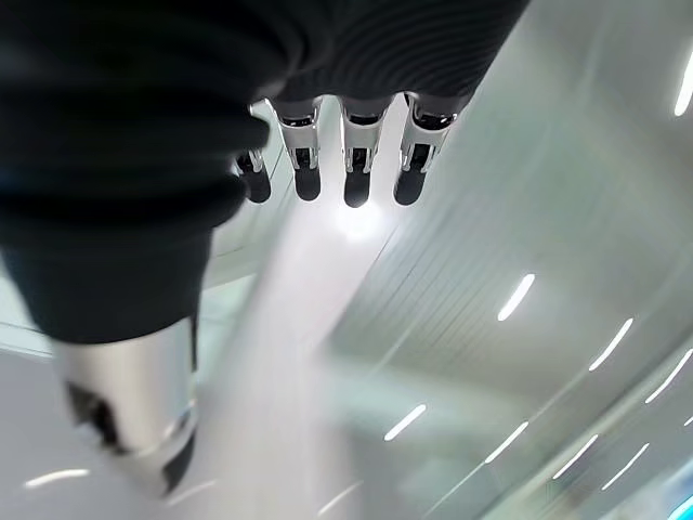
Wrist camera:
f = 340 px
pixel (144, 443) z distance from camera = 0.08 meters.
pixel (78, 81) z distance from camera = 0.04 meters.
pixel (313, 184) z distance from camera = 0.20 meters.
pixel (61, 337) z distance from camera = 0.06 meters.
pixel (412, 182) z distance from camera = 0.17 meters.
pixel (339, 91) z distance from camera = 0.09 meters.
